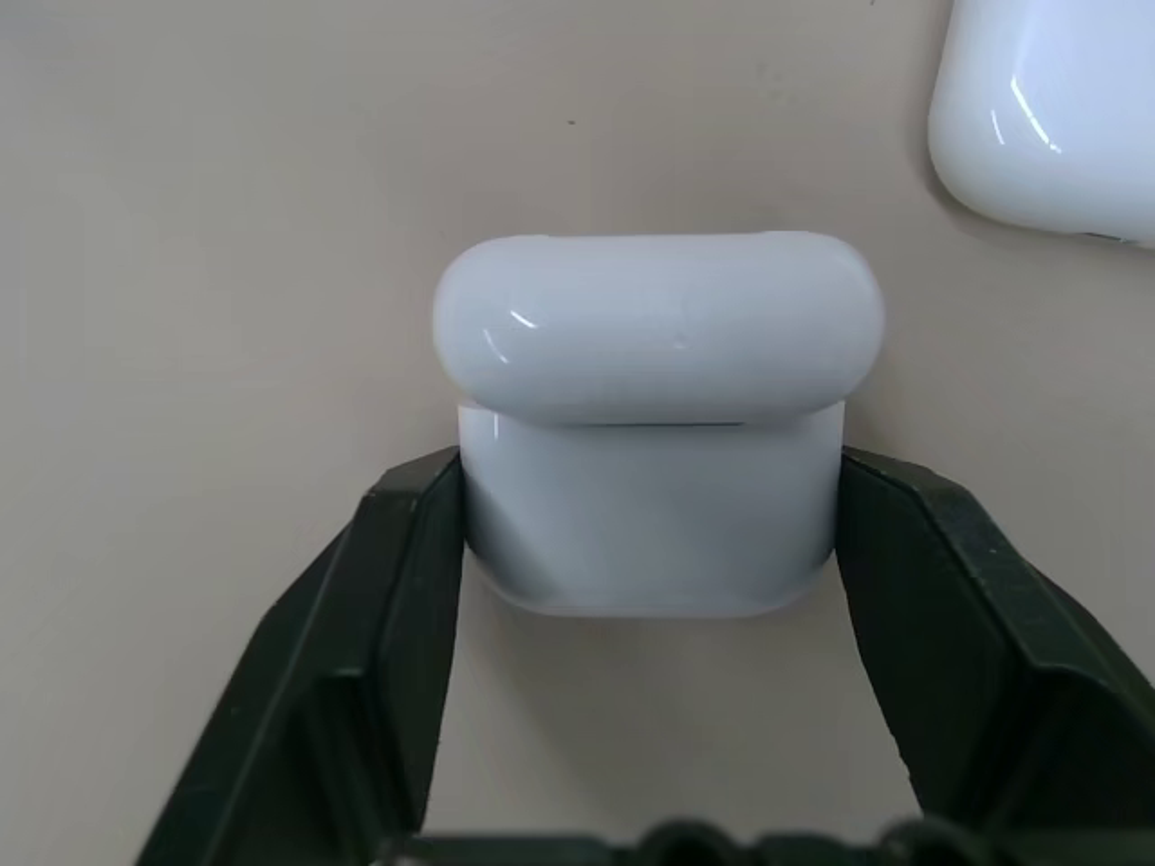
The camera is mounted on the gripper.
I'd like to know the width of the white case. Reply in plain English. The estimated width of the white case is 1.8 inches.
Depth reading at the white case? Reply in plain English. The white case is at a depth of 3.3 inches.
